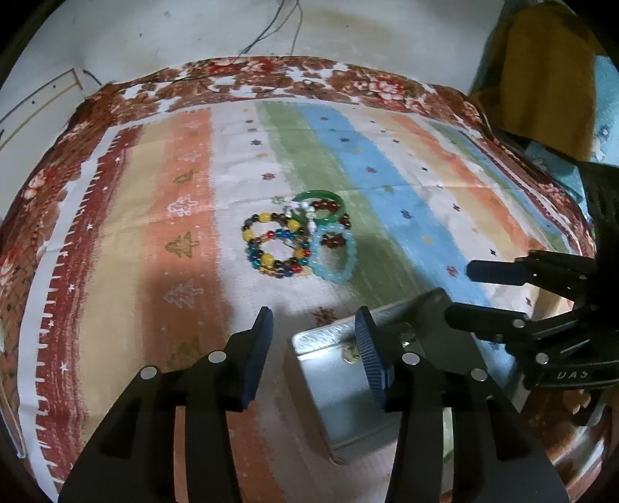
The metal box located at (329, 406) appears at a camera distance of 0.175 m.
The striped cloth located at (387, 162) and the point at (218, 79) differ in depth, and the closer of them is the striped cloth located at (387, 162).
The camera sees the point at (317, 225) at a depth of 0.283 m.
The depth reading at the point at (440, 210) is 0.378 m.
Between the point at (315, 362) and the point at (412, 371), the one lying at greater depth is the point at (315, 362).
